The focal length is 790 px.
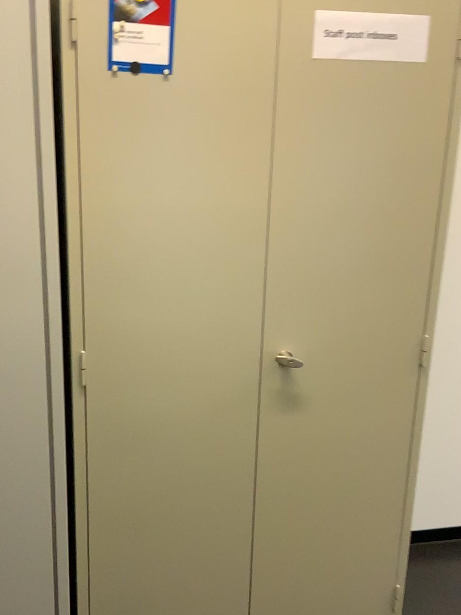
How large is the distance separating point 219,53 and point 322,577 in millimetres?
1479

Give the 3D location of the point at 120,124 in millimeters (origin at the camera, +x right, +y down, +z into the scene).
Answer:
(-253, -418, 1820)

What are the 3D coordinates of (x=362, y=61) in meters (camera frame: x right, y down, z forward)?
(0.32, -0.59, 1.93)

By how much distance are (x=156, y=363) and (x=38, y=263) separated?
1.28 ft

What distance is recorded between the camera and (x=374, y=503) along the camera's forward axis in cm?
227

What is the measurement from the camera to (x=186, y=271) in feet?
6.40

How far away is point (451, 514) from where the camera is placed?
3004 millimetres

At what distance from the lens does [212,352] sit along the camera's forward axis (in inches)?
79.7

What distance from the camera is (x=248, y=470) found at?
214 cm

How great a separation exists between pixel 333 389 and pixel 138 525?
0.65 m

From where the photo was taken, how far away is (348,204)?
6.63 feet

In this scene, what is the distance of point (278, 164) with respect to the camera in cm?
195

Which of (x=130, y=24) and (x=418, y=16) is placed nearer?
(x=130, y=24)

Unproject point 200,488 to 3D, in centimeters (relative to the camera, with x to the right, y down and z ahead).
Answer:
(-8, 49, 211)

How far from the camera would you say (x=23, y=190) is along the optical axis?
1778mm

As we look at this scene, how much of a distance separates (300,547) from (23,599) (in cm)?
79

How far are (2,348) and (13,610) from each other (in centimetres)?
73

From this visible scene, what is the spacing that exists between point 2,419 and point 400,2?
1375 millimetres

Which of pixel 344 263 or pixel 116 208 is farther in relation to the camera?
pixel 344 263

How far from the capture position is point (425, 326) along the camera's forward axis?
2142 millimetres
